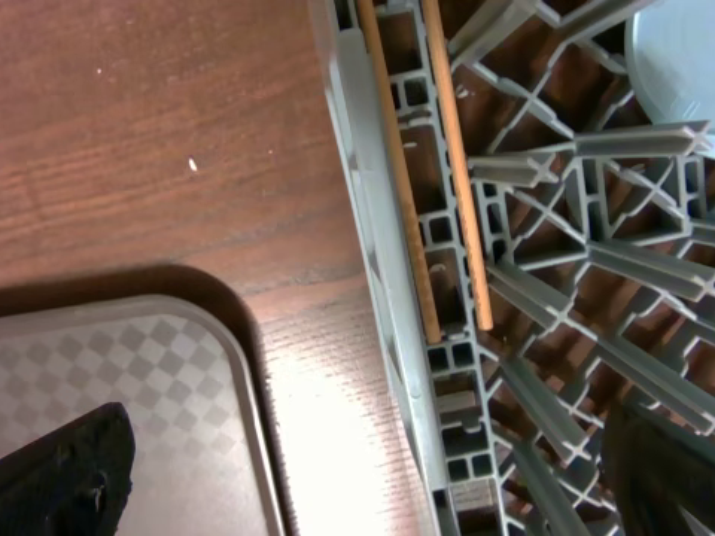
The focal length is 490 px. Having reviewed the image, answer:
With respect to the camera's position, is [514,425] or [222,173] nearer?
[222,173]

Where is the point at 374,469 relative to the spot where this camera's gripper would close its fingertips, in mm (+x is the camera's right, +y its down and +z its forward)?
(11, 85, 192)

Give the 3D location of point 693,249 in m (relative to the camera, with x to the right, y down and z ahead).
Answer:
(0.177, -0.010, 0.253)

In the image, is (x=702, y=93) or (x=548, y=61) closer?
(x=702, y=93)

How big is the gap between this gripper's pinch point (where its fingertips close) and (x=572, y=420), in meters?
0.130

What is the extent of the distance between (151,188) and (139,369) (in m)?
0.101

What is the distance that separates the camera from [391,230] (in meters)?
0.156

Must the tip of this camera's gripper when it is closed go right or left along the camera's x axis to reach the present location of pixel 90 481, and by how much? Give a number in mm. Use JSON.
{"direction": "left", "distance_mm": 45}

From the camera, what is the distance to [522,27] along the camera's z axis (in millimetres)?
235

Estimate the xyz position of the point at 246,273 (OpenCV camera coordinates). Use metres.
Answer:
(-0.060, 0.003, 0.261)

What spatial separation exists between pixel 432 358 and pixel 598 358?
0.282ft

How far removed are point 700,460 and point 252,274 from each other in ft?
0.725

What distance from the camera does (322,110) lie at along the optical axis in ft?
0.804

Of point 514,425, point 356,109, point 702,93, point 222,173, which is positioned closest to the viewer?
point 356,109

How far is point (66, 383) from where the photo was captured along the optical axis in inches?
10.60

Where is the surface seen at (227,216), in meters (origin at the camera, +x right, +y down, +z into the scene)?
(-0.069, -0.027, 0.255)

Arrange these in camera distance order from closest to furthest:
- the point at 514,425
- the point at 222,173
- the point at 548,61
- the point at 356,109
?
the point at 356,109
the point at 548,61
the point at 222,173
the point at 514,425

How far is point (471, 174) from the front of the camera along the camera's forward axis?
9.24 inches

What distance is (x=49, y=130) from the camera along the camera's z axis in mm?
244

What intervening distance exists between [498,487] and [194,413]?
17.6 centimetres

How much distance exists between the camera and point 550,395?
211mm

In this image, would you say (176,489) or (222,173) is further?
(176,489)

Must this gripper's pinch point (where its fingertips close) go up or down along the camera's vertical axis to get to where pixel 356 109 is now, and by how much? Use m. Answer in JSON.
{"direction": "up", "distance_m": 0.083}

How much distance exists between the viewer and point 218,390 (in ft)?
0.892

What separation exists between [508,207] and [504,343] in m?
0.076

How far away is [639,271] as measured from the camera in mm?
201

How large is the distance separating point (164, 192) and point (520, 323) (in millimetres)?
204
